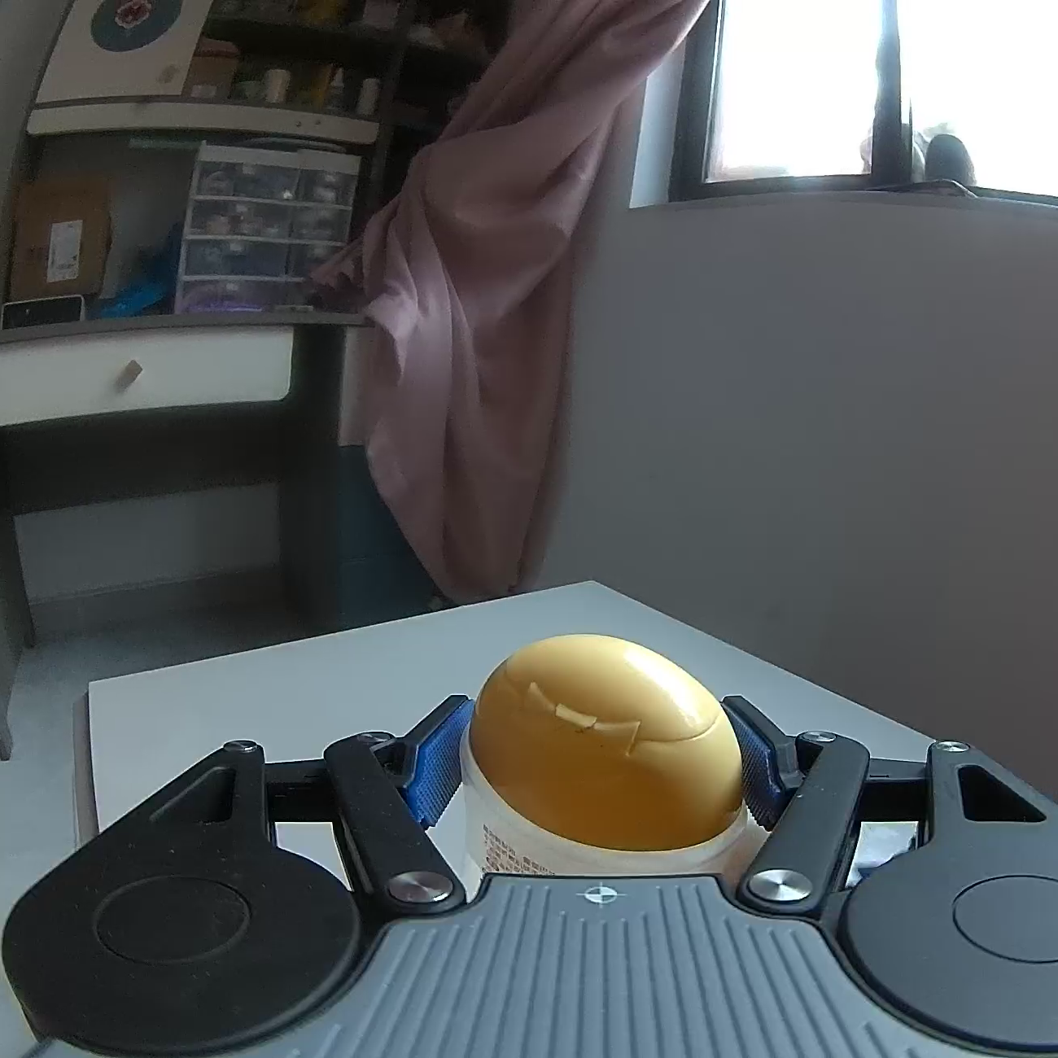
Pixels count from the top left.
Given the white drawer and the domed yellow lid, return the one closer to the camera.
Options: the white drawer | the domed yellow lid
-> the domed yellow lid
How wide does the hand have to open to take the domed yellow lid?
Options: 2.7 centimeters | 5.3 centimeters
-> 5.3 centimeters
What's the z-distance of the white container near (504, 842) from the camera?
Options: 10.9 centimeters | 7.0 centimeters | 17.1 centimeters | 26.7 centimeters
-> 10.9 centimeters
